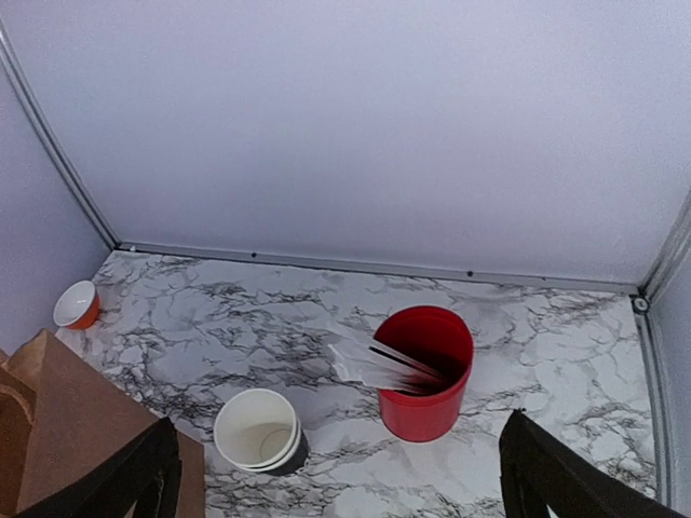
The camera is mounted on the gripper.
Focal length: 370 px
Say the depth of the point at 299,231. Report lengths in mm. Looks like 657 mm.
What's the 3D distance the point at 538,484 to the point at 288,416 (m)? Just about 0.343 m.
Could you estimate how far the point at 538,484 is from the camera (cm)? About 7.2 cm from the camera.
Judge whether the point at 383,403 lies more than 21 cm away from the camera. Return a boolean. True
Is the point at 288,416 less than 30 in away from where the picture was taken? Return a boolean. True
